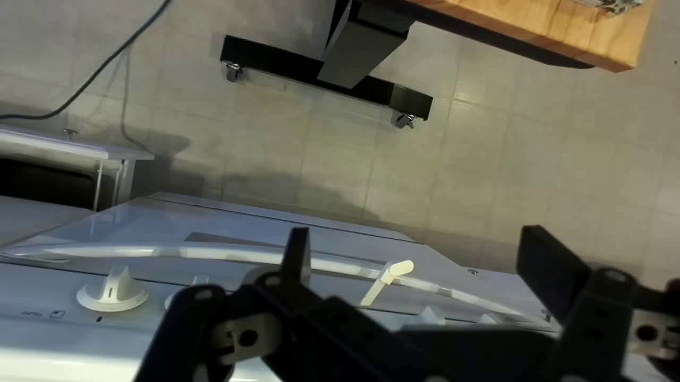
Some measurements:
Measured in 3D, the distance from the spot at pixel (459, 71) to the spot at pixel (378, 352) is 1.43 m.
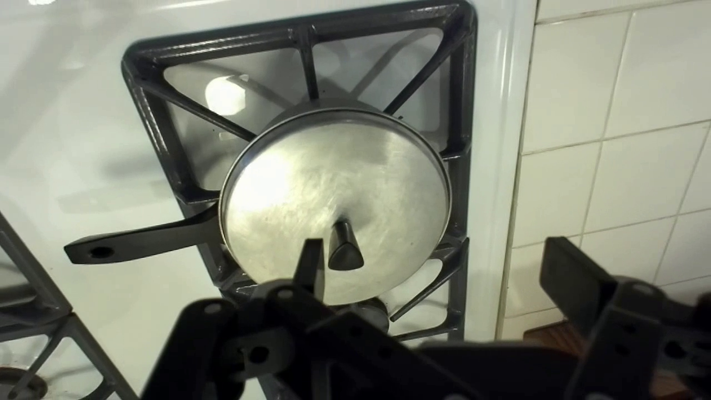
Measured in 3D, the distance from the spot at pixel (15, 189) to the lid @ (333, 166) is 0.28 m.
